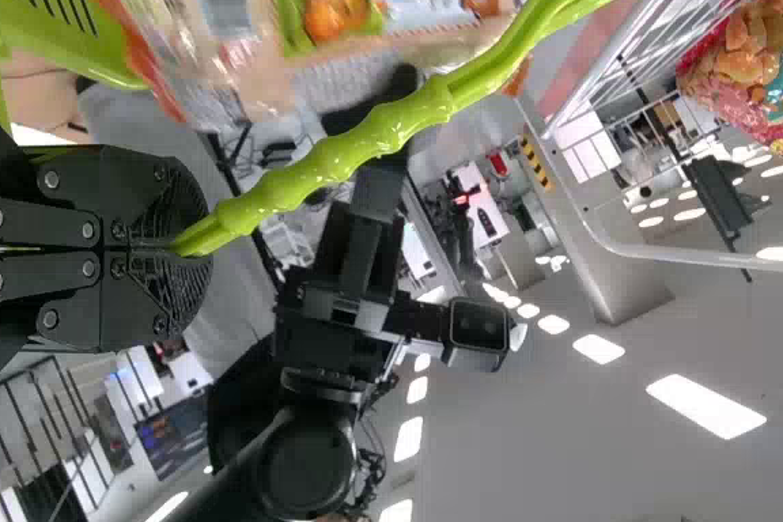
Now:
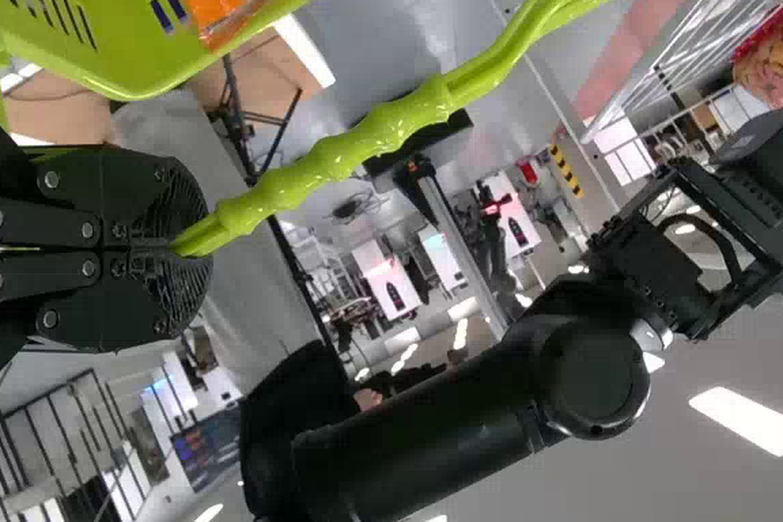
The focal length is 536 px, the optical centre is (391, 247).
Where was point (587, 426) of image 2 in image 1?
moved
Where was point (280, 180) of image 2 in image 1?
moved
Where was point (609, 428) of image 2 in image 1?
moved
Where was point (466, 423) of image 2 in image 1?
moved
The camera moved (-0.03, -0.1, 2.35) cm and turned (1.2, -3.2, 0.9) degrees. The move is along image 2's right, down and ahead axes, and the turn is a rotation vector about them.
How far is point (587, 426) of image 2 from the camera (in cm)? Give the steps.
In image 1: it moved, so can't triangulate
Depth ≈ 31.6 cm
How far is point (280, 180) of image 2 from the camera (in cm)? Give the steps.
In image 1: it moved, so can't triangulate
Depth ≈ 18.7 cm
